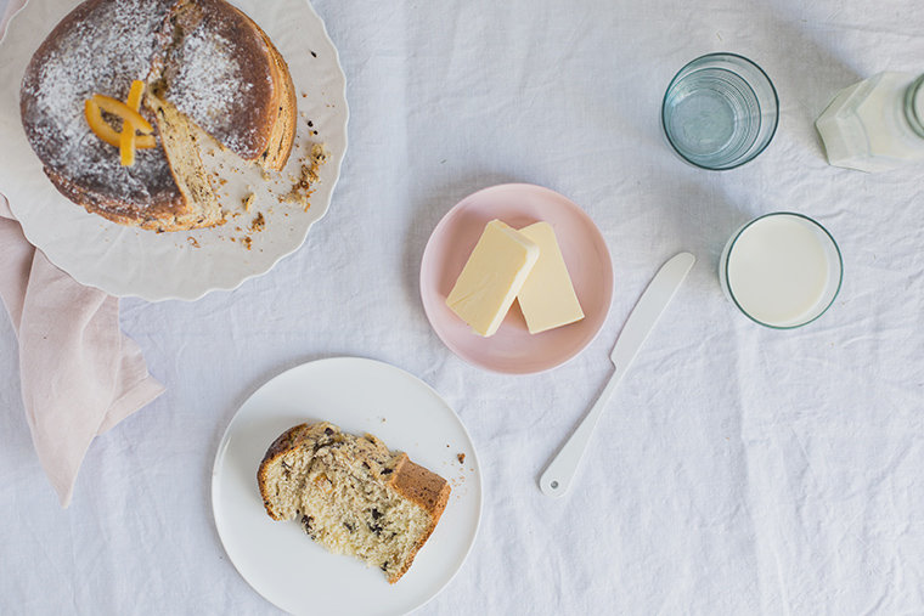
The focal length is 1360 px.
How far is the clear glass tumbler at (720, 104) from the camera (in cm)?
100.1
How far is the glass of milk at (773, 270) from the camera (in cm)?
99.2
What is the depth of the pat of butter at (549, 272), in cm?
98.0
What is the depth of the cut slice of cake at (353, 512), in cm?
98.8
